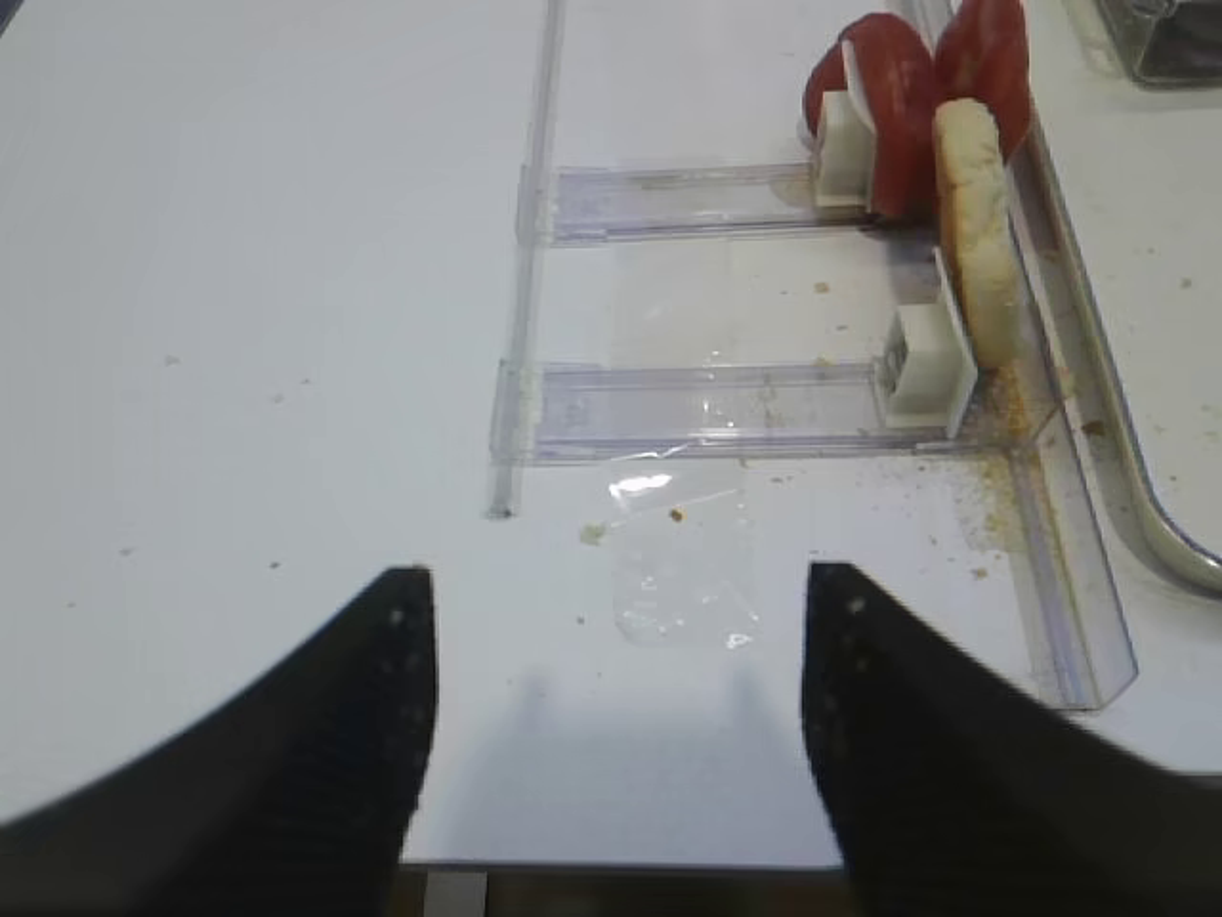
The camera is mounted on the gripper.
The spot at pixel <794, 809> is 0 mm above the table.
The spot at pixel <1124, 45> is 0 mm above the table.
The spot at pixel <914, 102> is 53 mm above the table.
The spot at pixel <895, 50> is 55 mm above the table.
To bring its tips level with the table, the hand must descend 157 mm.
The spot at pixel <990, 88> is 51 mm above the table.
